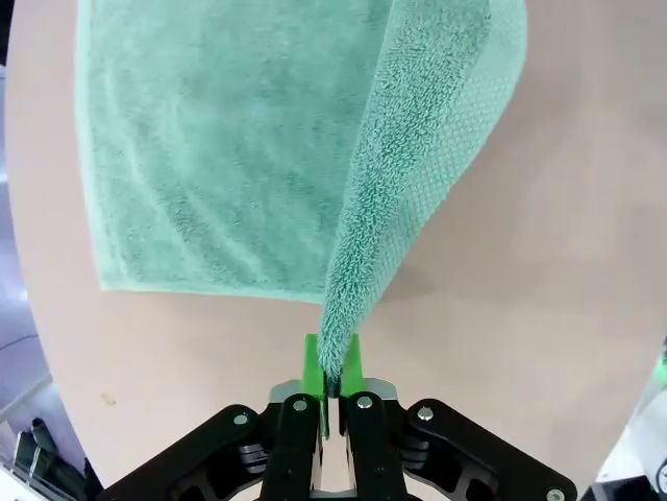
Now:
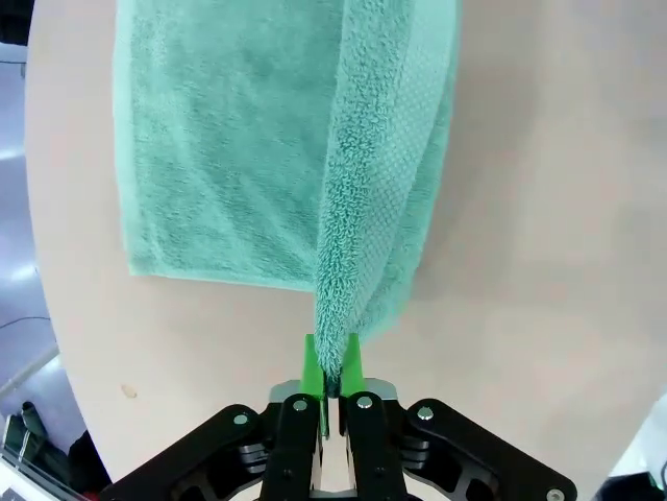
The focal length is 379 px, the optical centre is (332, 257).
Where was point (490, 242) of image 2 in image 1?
[427, 242]
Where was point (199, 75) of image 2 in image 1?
[145, 102]
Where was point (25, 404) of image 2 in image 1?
[35, 420]
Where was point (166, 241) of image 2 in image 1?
[129, 257]
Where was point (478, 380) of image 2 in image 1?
[432, 381]
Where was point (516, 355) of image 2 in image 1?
[469, 355]
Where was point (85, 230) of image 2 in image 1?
[62, 249]
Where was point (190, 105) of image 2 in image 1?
[139, 130]
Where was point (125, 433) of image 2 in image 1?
[113, 440]
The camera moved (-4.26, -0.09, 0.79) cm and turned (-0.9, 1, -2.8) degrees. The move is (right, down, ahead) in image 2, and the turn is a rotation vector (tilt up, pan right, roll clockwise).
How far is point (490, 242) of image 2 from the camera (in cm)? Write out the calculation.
Same point in image 1: (427, 242)
Lens distortion: too large to triangulate
Depth ≈ 21.9 cm
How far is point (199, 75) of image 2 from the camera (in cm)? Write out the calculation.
Same point in image 1: (145, 102)
Lens distortion: too large to triangulate
Depth ≈ 21.4 cm
